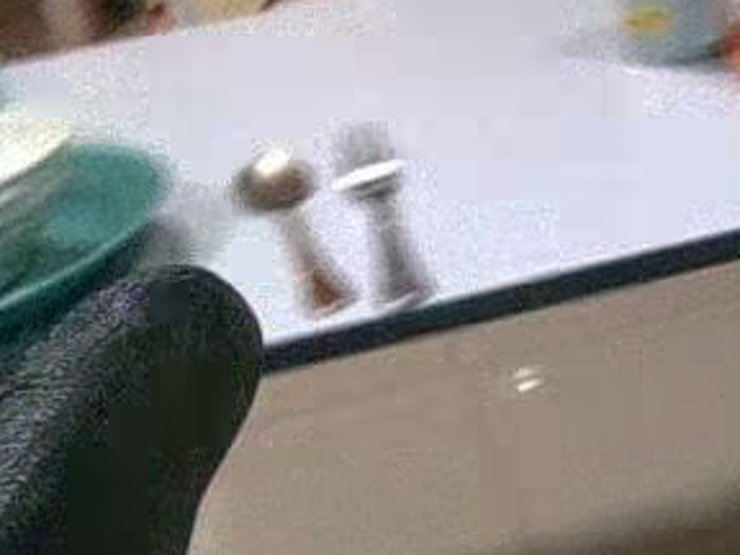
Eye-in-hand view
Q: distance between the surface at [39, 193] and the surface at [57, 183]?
22 millimetres
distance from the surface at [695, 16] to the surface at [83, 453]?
599 millimetres
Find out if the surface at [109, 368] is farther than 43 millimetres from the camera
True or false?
true
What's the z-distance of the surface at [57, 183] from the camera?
504 millimetres
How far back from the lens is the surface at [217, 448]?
96 millimetres
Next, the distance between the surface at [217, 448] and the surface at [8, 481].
30 millimetres
